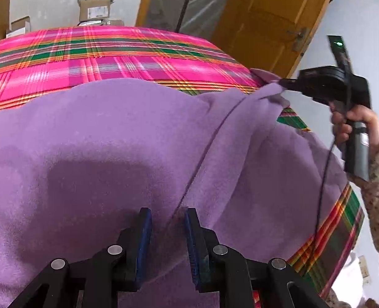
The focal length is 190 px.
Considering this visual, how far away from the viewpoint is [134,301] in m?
0.085

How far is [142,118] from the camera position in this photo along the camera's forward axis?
0.161 metres

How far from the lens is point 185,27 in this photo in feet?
5.050

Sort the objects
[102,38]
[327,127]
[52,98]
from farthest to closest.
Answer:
1. [327,127]
2. [102,38]
3. [52,98]

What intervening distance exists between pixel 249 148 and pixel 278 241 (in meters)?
0.102

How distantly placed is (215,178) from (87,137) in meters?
0.104

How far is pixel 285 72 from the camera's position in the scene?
0.999m

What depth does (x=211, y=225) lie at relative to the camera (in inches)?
5.26

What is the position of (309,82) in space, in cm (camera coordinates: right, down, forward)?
(20.5, -12.1, 25.8)

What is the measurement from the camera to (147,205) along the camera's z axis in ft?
0.403

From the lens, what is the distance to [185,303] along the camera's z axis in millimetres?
92

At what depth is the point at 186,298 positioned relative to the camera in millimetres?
95

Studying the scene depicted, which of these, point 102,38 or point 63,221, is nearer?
point 63,221

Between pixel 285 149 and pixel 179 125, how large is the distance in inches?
5.91

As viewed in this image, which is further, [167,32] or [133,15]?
[133,15]

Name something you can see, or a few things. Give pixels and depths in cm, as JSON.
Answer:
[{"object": "pink plaid sheet", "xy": [97, 57], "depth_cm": 28.3}, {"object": "purple fleece garment", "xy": [85, 168], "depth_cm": 11.3}]

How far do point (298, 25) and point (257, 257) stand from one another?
127.0cm

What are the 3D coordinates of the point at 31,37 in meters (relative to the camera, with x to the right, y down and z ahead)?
(-0.410, -0.328, 0.304)
